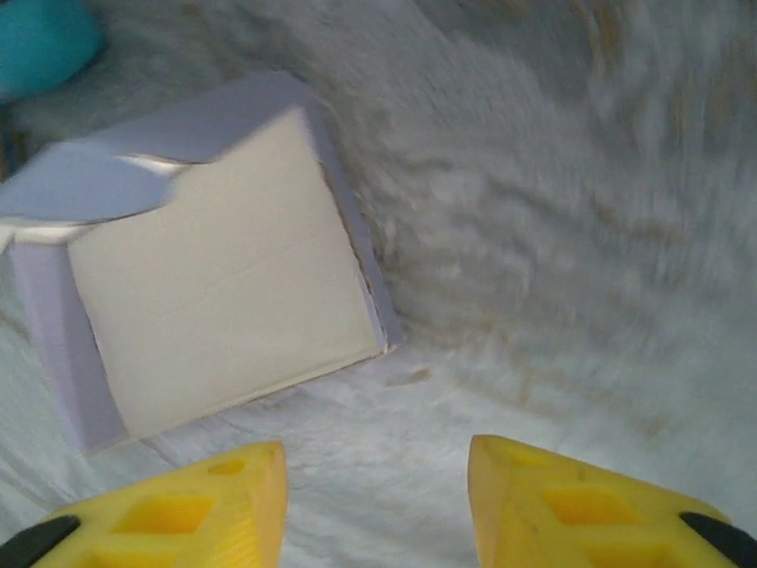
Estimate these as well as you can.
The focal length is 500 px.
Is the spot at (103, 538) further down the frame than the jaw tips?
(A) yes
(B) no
(A)
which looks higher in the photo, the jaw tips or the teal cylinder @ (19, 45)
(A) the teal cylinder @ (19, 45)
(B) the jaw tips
(A)
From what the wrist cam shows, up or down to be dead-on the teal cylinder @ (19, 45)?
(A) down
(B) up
(B)
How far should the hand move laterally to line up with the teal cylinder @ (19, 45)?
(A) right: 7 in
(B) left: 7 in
(B)
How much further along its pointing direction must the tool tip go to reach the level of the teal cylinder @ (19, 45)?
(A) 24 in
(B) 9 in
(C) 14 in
(B)
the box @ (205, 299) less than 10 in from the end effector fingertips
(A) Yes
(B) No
(A)
